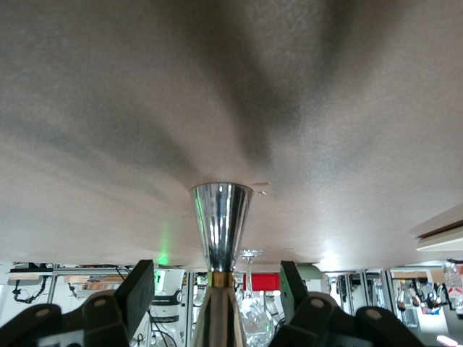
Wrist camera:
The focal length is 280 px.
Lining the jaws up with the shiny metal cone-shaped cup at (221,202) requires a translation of 0.003 meters to the right and 0.047 meters up.
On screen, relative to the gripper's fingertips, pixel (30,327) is lower.
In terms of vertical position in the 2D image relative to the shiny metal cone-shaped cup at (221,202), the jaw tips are further down.
